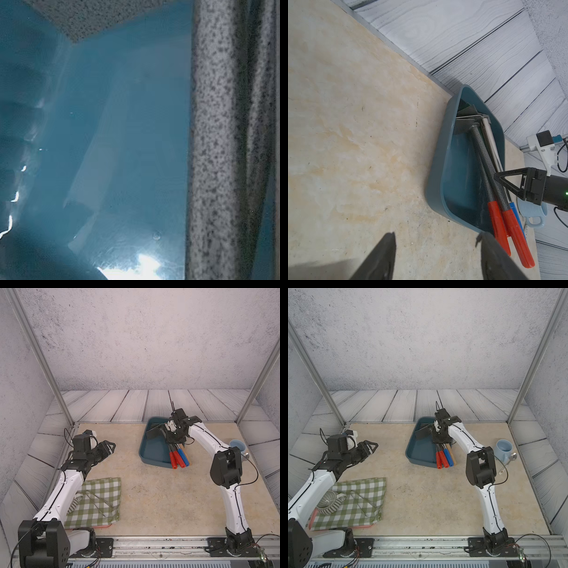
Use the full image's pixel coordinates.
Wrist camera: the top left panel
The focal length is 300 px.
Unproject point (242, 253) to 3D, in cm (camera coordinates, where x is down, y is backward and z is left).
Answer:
(3.4, -9.1, -3.4)

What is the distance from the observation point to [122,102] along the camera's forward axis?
0.20m

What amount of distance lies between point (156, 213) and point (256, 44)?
4.73 inches

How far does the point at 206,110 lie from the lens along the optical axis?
0.10 m

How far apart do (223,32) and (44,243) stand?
185 millimetres

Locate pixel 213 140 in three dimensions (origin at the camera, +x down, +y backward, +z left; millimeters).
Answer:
(0, -95, -25)

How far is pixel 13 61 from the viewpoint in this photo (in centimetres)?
17.8

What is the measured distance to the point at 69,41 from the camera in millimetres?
197

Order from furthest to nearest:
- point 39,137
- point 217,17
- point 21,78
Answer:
point 39,137
point 21,78
point 217,17

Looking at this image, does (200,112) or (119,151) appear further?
(119,151)

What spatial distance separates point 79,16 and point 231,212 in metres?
0.13

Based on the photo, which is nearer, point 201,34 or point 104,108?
point 201,34

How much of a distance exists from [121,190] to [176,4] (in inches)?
4.46

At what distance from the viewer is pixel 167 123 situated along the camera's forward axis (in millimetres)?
184

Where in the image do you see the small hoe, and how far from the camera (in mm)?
(213, 121), 96 mm

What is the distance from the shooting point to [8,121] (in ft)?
0.62

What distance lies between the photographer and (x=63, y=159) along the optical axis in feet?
0.70

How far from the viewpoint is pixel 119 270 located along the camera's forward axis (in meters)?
0.20
